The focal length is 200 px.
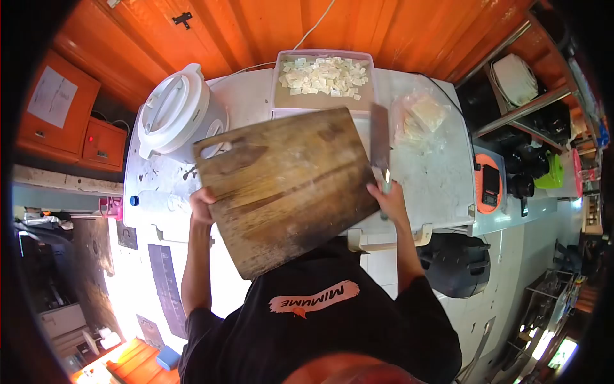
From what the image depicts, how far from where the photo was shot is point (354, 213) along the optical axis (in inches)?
18.56

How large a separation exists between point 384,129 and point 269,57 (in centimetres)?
70.0

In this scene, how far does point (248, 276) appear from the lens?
35.2cm

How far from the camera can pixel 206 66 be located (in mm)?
706

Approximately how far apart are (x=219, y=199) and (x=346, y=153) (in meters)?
0.309

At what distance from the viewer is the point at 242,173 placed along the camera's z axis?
0.368 m

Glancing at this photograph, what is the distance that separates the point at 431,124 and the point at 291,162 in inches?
17.06

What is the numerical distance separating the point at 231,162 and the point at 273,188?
0.323 ft

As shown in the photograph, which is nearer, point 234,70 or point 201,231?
point 201,231

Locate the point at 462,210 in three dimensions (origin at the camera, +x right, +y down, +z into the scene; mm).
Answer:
(570, 67, 604)

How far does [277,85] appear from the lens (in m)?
0.636

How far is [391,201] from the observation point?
45.1cm

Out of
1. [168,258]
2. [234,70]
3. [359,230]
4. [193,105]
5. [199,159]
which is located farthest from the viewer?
[168,258]

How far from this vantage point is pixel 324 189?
439 millimetres

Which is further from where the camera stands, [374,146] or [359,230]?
[359,230]

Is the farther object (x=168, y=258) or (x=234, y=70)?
(x=168, y=258)

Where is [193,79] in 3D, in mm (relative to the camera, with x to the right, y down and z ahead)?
(-336, -316, 401)

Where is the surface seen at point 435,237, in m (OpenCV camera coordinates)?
(0.780, 0.285, 1.075)

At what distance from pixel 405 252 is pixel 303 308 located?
28.4cm

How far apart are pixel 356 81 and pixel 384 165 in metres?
0.394

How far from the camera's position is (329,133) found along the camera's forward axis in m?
0.454

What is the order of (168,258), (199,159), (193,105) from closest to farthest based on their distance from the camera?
(199,159), (193,105), (168,258)

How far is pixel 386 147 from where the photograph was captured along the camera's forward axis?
0.437 metres
